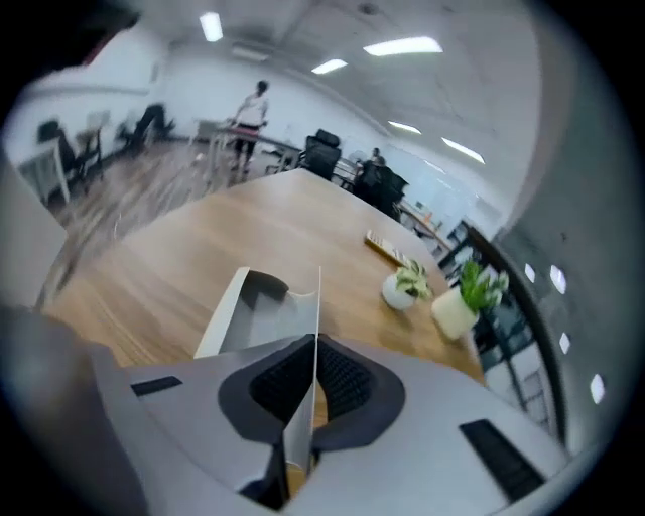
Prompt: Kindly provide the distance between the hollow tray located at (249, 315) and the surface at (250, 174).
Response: 321 cm

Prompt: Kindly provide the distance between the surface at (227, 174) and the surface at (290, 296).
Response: 294 cm

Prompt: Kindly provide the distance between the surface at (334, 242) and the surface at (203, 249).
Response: 23 cm

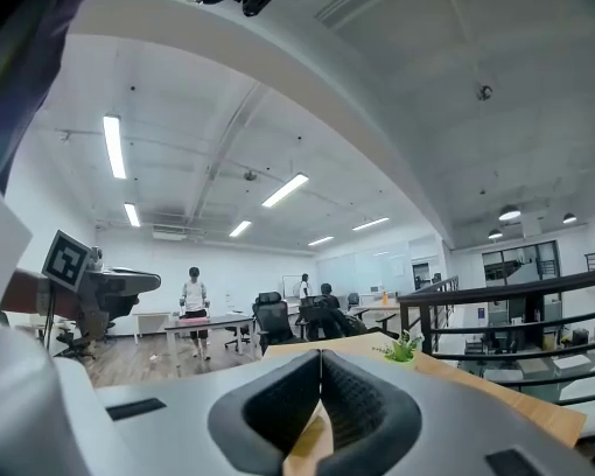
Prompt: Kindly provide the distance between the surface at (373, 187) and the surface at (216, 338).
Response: 569 cm

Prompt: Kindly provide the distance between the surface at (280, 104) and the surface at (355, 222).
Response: 455 cm

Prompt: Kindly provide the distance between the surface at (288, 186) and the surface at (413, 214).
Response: 424 cm

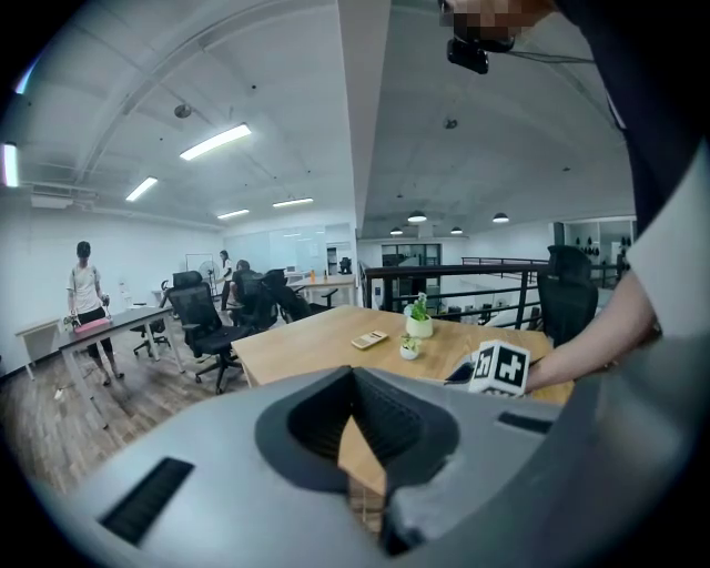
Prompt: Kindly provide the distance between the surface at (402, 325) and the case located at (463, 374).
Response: 51 cm

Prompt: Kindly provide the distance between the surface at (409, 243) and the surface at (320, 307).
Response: 595 cm

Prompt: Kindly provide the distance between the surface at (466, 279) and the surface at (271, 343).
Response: 845 cm

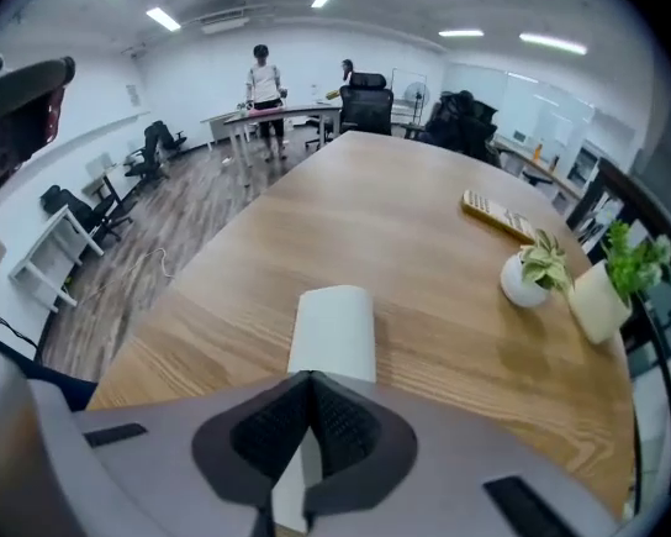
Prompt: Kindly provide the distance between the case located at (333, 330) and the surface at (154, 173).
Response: 456 cm

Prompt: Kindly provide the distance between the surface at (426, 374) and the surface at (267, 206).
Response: 29 cm

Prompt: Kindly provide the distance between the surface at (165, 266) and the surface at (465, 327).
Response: 182 cm

